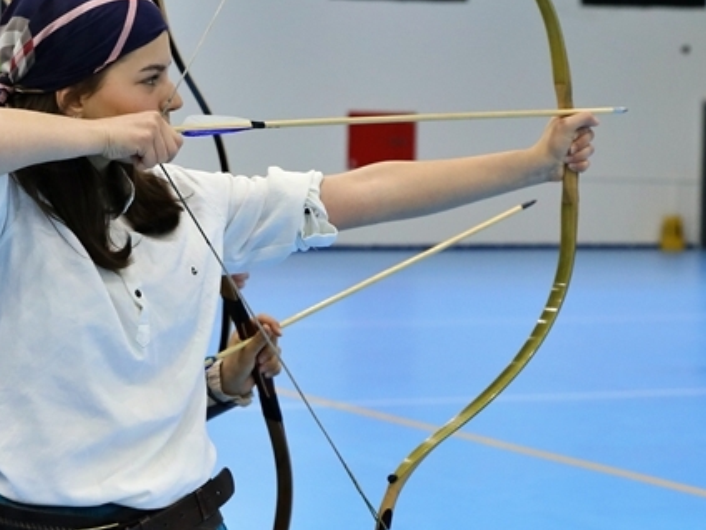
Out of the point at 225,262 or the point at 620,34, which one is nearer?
the point at 225,262

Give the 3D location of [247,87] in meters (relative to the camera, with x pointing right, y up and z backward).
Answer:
(-1.08, 1.81, -20.39)

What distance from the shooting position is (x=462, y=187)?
223 cm

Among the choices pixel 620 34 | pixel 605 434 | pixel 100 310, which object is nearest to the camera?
pixel 100 310

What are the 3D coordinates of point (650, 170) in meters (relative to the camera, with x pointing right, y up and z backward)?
(3.31, 1.05, -22.27)

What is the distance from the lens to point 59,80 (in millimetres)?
1920

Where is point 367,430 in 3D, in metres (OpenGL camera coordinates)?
(0.06, -0.67, -8.04)

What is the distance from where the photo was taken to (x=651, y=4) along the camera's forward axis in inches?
863

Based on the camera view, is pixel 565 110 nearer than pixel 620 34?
Yes

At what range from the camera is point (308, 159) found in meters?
20.4

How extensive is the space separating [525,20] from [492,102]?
112 cm

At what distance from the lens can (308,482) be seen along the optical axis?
6882 millimetres

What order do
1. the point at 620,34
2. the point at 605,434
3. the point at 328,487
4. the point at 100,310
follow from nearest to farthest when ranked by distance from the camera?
the point at 100,310
the point at 328,487
the point at 605,434
the point at 620,34

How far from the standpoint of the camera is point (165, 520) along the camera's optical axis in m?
1.97

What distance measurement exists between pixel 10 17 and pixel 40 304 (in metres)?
0.30

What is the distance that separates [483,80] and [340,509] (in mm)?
15245

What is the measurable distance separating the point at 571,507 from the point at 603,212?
628 inches

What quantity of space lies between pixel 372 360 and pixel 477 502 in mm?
4244

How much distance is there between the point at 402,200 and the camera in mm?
2261

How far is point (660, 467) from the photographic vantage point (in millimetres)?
7265

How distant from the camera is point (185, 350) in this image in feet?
6.56

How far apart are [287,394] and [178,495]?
752 cm
